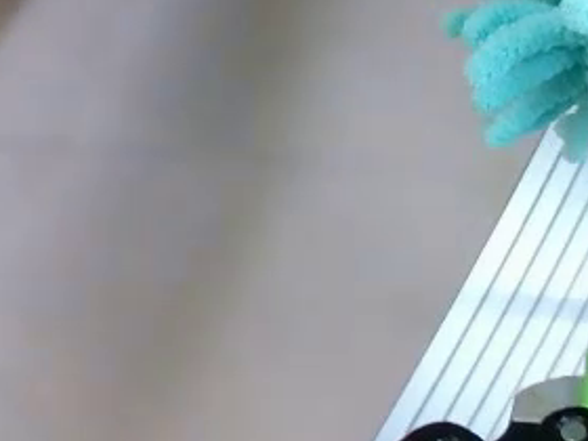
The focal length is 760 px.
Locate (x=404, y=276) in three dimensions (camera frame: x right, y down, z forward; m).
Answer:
(0.092, 0.047, 0.628)

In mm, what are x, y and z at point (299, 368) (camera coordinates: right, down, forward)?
(3, 115, 578)

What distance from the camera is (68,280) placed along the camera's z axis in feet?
1.645

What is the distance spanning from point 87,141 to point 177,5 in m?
0.125

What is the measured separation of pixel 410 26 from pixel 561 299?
11.22 inches

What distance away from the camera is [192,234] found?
0.545 m

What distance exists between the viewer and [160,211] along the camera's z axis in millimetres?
535

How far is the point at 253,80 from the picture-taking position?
0.573 meters

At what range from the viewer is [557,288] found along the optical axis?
0.665 m

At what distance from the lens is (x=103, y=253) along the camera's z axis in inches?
20.21

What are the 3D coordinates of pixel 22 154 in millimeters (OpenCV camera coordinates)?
(-184, -42, 489)

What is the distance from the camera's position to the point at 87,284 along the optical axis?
0.507 metres

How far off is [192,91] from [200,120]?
0.023 m

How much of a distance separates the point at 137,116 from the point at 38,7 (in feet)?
0.345

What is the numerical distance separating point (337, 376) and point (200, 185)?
7.35 inches

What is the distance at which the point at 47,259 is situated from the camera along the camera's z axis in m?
0.495

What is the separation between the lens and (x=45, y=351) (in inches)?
19.33

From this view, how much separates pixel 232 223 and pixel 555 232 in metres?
0.302
